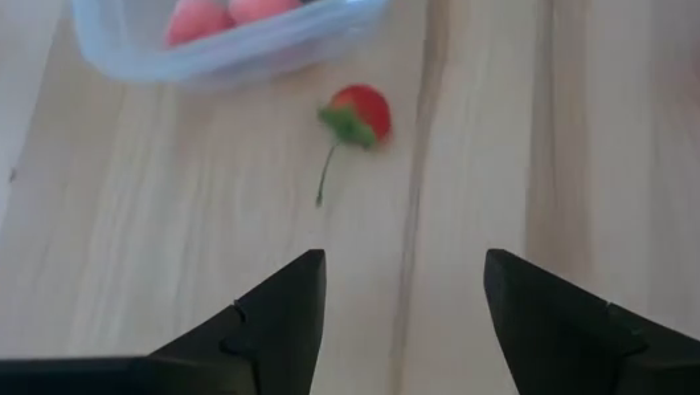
What is the direct line distance between the spot at pixel (355, 345) and the spot at pixel (70, 12)?
A: 45.0cm
B: 10.6cm
C: 21.8cm

C

What is the direct line distance between the spot at pixel (195, 231) and the spot at pixel (408, 333)?
A: 21.2cm
B: 4.7cm
C: 10.0cm
D: 44.9cm

C

What is the direct line distance between the spot at pixel (604, 218) and the spot at pixel (398, 363)?
A: 14.5cm
B: 9.8cm

B

Estimate the depth separation of the spot at pixel (70, 12) relative to the spot at pixel (604, 218).
A: 17.3cm
B: 29.0cm
C: 10.3cm
D: 6.1cm

D

How far is the spot at pixel (408, 333) from where the picture was taken?
A: 25.2cm
B: 57.5cm
C: 16.7cm
D: 38.0cm

C

